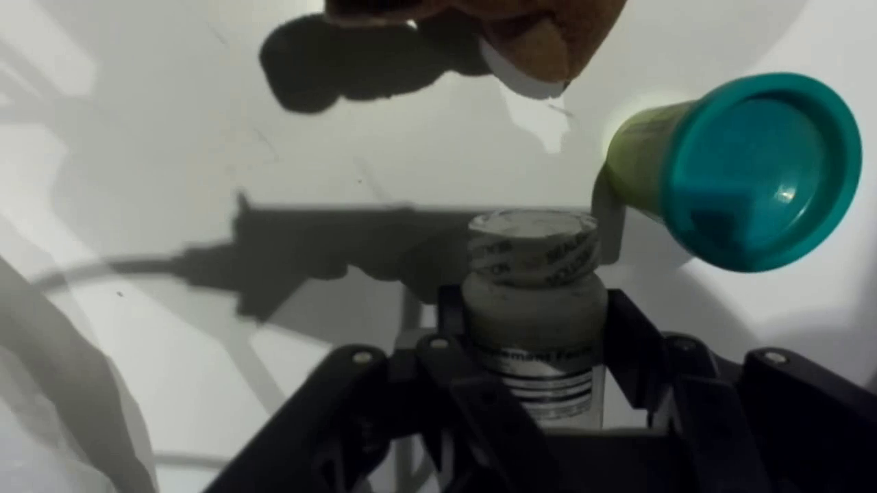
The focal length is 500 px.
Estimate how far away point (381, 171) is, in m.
0.172
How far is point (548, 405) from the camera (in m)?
0.147
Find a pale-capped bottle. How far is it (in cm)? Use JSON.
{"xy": [536, 326], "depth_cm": 14.0}
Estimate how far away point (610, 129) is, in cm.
17.5
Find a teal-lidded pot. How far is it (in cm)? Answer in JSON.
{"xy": [764, 172], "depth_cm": 13.1}
